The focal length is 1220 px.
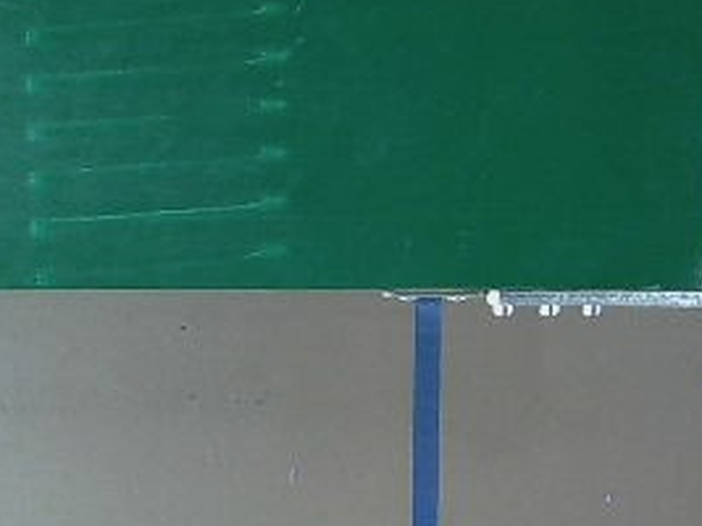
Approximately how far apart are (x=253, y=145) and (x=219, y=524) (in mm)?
166

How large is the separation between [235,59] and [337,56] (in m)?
0.032

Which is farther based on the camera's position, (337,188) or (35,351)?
(35,351)

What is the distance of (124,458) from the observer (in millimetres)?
464

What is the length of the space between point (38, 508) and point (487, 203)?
0.214 metres

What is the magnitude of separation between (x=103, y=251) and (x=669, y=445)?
0.234m

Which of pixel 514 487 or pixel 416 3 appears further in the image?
pixel 514 487

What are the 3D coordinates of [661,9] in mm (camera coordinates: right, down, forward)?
(95, -78, 386)

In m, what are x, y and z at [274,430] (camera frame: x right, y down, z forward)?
(-0.029, 0.064, 0.467)

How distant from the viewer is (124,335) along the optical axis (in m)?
0.456

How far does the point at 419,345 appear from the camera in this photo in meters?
0.466

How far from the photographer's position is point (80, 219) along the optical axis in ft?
1.251

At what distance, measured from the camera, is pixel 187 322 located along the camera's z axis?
1.500 feet

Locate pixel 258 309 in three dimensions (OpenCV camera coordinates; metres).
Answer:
(-0.035, 0.017, 0.459)

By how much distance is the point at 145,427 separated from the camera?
0.463m

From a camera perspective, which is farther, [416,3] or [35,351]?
[35,351]

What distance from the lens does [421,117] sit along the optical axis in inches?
15.16

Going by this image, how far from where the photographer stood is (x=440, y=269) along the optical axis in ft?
1.287

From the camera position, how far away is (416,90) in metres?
0.384

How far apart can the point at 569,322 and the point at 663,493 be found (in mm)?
78

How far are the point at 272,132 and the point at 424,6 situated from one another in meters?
0.061
